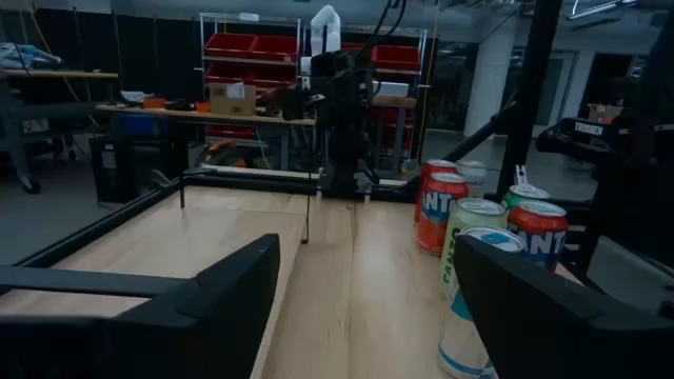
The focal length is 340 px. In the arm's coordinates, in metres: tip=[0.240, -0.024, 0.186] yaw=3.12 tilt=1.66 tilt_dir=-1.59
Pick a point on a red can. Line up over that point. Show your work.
Red can: pixel (448, 187)
Going straight down, the gripper lands: below the image
Error right in the image ≈ 0.153 m
Error up in the image ≈ 0.380 m
Image right, in the arm's axes = (cos(yaw), sin(yaw)) = (cos(3.12), sin(3.12)) = (-1.000, 0.022)
Image up, in the arm's axes = (-sin(yaw), cos(yaw)) = (-0.022, -1.000)
Move = error right · image right + error up · image up = 0.153 · (-1.000, 0.022) + 0.380 · (-0.022, -1.000) = (-0.161, -0.377) m
Target = tip + move = (0.240, -0.024) + (-0.161, -0.377) = (0.079, -0.401) m
Length of the move = √((-0.161)² + (-0.377)²) = 0.410 m
Lined up already (within 0.02 m)? 0.410 ≥ 0.02, so no
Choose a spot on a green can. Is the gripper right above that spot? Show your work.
Green can: pixel (522, 193)
Going straight down, the gripper lands: below the image
Error right in the image ≈ 0.246 m
Error up in the image ≈ 0.347 m
Image right, in the arm's axes = (cos(yaw), sin(yaw)) = (cos(3.12), sin(3.12)) = (-1.000, 0.022)
Image up, in the arm's axes = (-sin(yaw), cos(yaw)) = (-0.022, -1.000)
Move = error right · image right + error up · image up = 0.246 · (-1.000, 0.022) + 0.347 · (-0.022, -1.000) = (-0.254, -0.342) m
Target = tip + move = (0.240, -0.024) + (-0.254, -0.342) = (-0.014, -0.366) m
Length of the move = √((-0.254)² + (-0.342)²) = 0.426 m
Lined up (within 0.02 m)? 0.426 ≥ 0.02, so no
